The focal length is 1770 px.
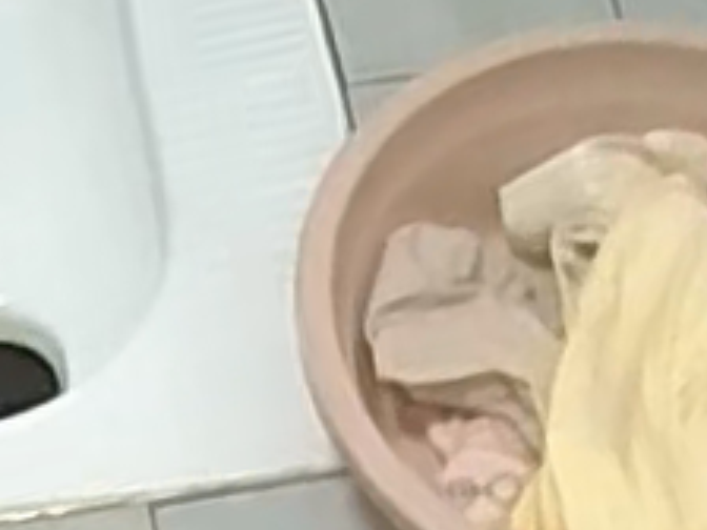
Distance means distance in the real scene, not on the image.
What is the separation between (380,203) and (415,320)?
0.187 ft

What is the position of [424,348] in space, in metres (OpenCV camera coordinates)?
(0.032, 0.038, 0.820)

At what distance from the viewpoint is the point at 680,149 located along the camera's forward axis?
88.7 centimetres

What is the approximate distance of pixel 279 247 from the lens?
0.90 meters

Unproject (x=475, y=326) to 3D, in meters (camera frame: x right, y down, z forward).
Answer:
(0.057, 0.029, 0.844)

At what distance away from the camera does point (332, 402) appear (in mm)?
764

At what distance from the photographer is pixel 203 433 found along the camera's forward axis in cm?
85.1

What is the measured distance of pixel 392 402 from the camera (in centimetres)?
83.6

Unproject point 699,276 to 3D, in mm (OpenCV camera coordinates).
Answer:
(155, 5, 807)

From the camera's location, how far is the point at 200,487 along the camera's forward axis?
84.1cm

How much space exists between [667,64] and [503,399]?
0.19 metres

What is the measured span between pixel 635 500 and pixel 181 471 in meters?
0.22

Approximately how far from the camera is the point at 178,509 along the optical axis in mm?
836

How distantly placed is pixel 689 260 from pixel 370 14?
369 millimetres

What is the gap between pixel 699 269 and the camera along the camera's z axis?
811 millimetres

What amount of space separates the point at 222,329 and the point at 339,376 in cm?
12.9

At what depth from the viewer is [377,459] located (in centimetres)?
75.7
